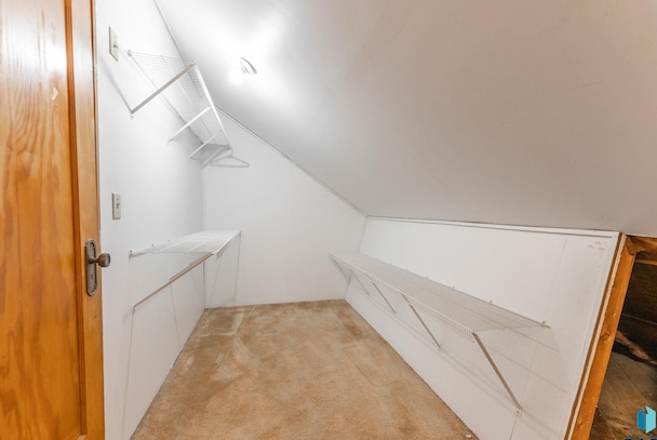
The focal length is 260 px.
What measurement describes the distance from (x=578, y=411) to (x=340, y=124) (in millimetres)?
1693

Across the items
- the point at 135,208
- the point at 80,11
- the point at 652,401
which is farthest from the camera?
the point at 652,401

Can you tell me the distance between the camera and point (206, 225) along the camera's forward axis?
2757 mm

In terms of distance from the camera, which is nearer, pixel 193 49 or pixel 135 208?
pixel 135 208

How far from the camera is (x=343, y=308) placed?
301cm

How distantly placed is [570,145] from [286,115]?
1.64 metres

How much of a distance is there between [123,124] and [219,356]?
1.72 m

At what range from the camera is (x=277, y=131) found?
92.4 inches

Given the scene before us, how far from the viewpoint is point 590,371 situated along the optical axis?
3.22 feet

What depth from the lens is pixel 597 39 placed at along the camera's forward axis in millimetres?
553

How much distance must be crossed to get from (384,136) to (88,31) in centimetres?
118

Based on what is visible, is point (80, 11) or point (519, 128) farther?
point (519, 128)

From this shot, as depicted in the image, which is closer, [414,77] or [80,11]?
[80,11]

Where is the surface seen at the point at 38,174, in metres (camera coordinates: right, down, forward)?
(-0.62, -0.10, 0.55)

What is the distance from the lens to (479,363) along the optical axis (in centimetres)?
140

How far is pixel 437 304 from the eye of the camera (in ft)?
4.44

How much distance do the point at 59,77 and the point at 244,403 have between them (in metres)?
1.72

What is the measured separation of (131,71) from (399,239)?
2.20 meters

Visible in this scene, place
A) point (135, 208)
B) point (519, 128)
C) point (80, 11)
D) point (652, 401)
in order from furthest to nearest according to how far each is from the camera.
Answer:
point (652, 401)
point (135, 208)
point (519, 128)
point (80, 11)

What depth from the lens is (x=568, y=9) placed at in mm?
543

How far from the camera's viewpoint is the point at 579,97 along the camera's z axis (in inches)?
26.1

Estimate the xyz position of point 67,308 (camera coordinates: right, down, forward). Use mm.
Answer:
(-664, 226, 640)

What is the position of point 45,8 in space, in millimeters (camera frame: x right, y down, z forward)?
(-622, -465, 563)
